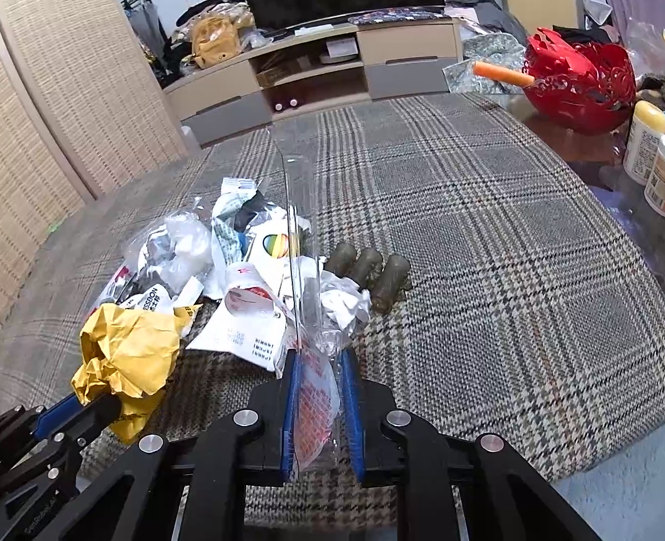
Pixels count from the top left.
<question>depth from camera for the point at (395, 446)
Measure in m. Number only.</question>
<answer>0.068</answer>
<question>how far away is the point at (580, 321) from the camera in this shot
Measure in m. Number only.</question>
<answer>0.159</answer>
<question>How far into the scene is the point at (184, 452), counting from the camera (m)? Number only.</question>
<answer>0.064</answer>
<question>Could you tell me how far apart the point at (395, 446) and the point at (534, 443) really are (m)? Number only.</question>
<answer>0.122</answer>
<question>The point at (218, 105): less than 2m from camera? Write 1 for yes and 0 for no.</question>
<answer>1</answer>
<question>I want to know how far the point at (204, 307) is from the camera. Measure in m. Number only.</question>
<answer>0.241</answer>
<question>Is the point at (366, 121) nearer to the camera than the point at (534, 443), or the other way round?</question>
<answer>point at (534, 443)</answer>
